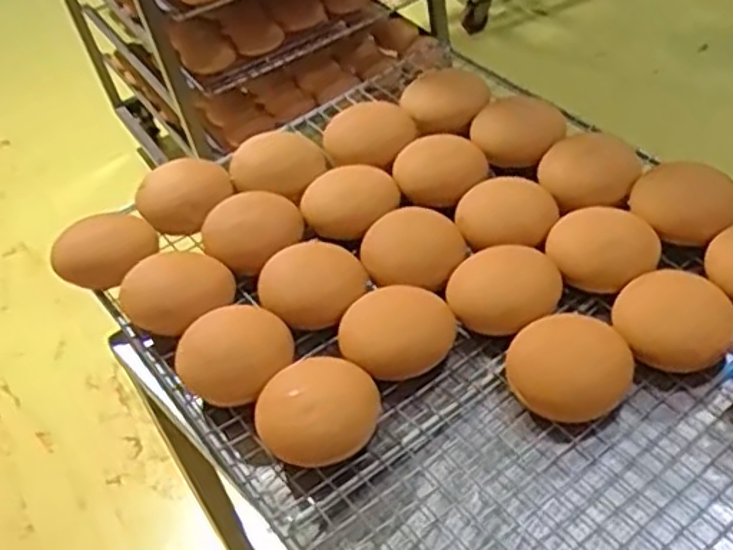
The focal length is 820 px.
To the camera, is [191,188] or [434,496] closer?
[434,496]

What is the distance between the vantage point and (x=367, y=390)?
64.3 cm

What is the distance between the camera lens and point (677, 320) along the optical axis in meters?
0.657

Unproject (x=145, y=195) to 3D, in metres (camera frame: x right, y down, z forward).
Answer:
(-0.226, -0.081, 0.851)

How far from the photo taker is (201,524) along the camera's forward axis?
5.267 feet

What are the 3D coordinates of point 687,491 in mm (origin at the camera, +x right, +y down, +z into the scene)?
(238, 161, 599)

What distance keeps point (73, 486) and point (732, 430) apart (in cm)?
143.4

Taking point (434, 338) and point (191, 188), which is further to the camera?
point (191, 188)

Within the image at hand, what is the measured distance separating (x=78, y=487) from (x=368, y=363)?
1224mm

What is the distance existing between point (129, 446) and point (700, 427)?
135.6 cm

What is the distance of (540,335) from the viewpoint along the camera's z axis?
2.189 ft

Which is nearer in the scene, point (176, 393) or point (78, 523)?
point (176, 393)

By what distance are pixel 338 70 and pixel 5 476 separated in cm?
110.5

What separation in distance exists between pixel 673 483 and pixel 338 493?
252mm

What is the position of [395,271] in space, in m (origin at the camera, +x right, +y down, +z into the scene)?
(0.028, -0.003, 0.771)

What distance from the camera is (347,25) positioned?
163.8 centimetres

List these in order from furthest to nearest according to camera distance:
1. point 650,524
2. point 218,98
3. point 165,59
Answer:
1. point 165,59
2. point 218,98
3. point 650,524

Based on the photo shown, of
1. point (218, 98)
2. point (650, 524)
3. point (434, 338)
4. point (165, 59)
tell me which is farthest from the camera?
point (165, 59)

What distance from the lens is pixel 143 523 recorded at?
1.648 m

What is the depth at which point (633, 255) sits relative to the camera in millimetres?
705

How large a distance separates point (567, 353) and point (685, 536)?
0.524 feet

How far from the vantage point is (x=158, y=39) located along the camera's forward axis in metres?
1.695

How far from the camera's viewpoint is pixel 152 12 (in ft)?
5.336
